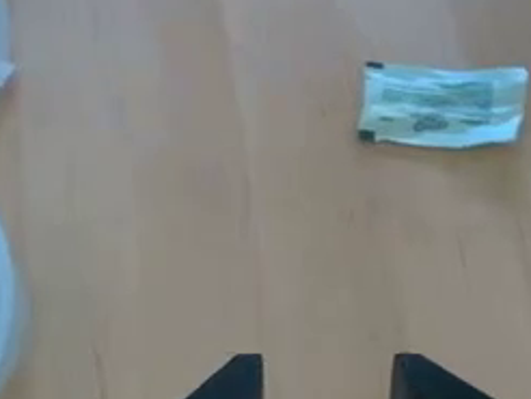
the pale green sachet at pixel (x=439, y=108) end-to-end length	6.0 cm
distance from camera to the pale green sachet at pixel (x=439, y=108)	27.0 cm
